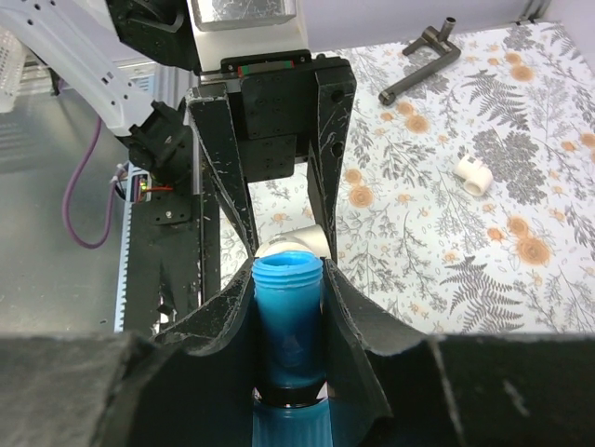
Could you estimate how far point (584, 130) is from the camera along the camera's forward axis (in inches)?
24.26

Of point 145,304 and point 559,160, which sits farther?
point 559,160

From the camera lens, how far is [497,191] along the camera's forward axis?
0.58 metres

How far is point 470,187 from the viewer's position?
57.4 cm

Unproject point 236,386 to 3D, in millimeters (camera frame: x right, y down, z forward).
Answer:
(-12, 32, 72)

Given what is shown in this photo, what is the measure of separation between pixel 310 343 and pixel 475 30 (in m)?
0.91

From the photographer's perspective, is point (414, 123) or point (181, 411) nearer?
point (181, 411)

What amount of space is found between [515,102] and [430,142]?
0.18m

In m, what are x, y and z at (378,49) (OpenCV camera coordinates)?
(0.169, -0.355, 0.736)

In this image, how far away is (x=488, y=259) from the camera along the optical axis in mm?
533

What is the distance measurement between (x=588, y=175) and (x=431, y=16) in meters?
0.44

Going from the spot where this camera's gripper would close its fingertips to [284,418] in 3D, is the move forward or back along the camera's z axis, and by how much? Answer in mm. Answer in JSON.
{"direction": "back", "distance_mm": 36}

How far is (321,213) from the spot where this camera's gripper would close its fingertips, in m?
0.09

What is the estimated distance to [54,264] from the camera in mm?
578

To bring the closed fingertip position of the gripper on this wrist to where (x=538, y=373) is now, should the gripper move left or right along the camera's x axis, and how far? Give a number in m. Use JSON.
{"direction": "right", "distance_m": 0.024}

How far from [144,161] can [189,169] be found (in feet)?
0.32

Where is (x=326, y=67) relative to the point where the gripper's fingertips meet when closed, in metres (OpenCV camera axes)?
(0.019, -0.102, 0.045)

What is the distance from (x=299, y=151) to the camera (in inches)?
10.25

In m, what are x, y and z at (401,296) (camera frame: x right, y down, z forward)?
(0.150, 0.102, 0.519)

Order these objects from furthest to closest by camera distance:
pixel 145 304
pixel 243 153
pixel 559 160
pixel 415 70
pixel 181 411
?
pixel 415 70 > pixel 559 160 > pixel 145 304 > pixel 243 153 > pixel 181 411

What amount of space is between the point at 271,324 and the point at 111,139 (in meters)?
0.69

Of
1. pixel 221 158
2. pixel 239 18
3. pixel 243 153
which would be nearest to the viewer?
pixel 239 18

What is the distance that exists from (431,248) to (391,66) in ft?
1.26

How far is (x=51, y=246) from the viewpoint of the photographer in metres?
0.59

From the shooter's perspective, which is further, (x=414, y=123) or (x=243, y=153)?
(x=414, y=123)

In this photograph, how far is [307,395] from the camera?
0.11 m

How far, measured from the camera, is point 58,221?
61.3cm
